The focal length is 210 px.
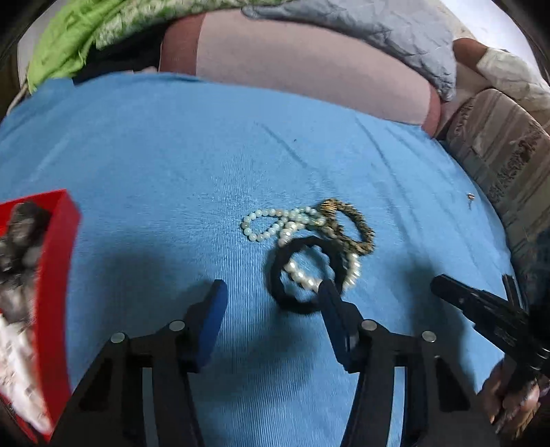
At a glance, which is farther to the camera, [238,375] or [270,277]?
[270,277]

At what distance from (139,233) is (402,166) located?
374mm

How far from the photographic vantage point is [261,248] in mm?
158

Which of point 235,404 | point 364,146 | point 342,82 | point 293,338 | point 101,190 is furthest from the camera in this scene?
point 342,82

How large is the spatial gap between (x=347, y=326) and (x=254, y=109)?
1.004 feet

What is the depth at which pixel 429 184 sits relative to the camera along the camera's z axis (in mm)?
292

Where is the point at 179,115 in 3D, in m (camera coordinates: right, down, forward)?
(-0.127, -0.155, 0.236)

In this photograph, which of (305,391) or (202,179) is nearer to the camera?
(305,391)

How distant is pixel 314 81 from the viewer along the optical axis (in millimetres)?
378

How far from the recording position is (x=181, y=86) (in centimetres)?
29.6

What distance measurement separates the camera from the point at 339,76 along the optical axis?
14.47 inches

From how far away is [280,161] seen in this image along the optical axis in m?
0.22

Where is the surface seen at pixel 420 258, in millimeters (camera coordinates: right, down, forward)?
(164, 32, 193)

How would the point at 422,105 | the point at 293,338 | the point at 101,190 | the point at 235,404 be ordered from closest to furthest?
the point at 235,404, the point at 293,338, the point at 101,190, the point at 422,105

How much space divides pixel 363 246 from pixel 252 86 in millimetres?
401

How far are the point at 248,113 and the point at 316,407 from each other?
33.6 cm

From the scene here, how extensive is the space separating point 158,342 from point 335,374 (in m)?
0.11

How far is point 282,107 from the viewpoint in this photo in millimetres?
307

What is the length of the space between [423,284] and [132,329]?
25.7 centimetres

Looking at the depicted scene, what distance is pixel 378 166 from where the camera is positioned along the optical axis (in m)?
0.27

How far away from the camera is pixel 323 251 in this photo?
160 millimetres

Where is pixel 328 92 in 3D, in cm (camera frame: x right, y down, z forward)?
(12.5, -31.6, 39.9)

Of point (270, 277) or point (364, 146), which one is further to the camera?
point (364, 146)
